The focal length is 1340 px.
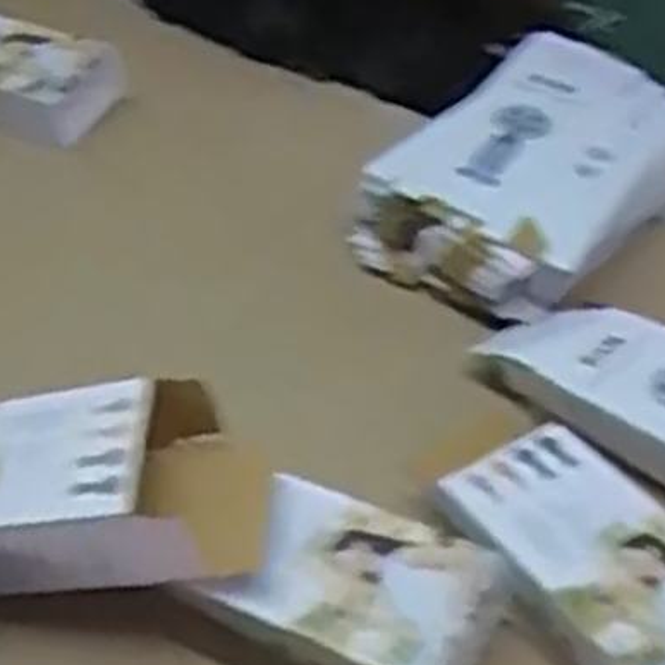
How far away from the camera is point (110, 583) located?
72.9 cm

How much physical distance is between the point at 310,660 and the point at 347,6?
0.641 m

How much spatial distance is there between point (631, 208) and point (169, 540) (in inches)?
17.51

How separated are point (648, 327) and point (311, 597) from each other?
305 mm

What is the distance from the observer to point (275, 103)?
111.9 cm

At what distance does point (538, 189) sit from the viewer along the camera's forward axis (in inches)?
37.83

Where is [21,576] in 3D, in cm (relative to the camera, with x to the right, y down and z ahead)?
(-17.0, 13.3, 73.3)

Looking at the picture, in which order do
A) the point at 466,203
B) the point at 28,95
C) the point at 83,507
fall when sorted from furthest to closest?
the point at 28,95 → the point at 466,203 → the point at 83,507

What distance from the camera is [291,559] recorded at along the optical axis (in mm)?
757

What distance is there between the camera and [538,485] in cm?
79.4

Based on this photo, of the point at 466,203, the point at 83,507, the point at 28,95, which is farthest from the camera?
the point at 28,95

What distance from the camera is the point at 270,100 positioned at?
1123 millimetres

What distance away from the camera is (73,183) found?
105.3 cm

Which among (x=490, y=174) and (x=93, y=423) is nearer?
(x=93, y=423)

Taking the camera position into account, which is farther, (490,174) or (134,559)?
(490,174)

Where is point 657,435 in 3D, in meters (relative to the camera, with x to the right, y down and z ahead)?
(0.199, 0.063, 0.824)

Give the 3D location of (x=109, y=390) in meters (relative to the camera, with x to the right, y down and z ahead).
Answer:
(-0.127, 0.033, 0.763)

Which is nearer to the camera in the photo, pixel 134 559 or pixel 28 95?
pixel 134 559

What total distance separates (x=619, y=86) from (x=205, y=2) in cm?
38.0

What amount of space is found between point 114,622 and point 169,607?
0.110ft

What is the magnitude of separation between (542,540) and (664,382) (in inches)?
5.88

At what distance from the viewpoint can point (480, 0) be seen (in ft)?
4.022

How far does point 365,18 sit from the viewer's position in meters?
1.175
